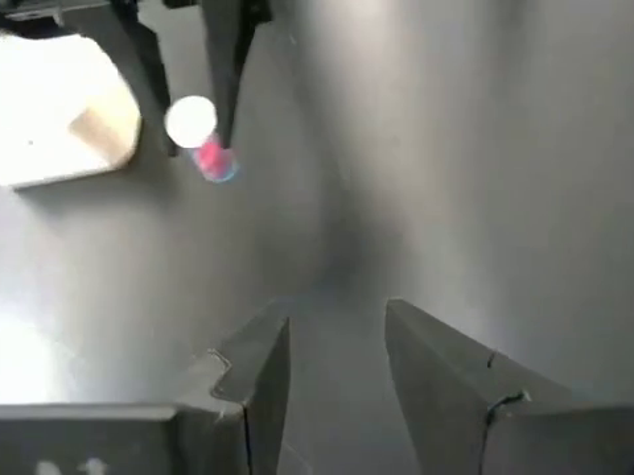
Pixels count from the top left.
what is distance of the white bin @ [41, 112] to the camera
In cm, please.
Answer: 42.8 cm
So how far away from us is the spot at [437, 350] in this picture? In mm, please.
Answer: 76 mm
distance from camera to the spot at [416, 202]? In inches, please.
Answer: 13.2 in
